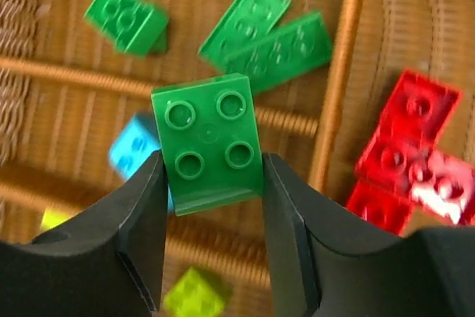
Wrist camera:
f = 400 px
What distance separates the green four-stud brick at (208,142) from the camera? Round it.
5 in.
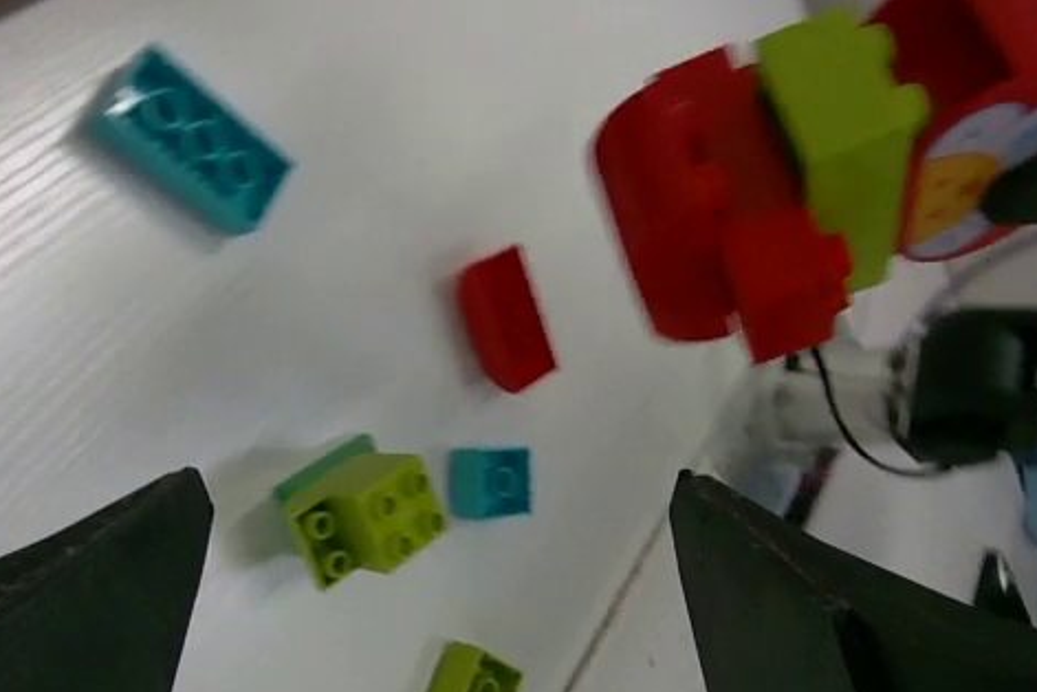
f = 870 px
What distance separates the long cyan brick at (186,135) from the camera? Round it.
12 in.
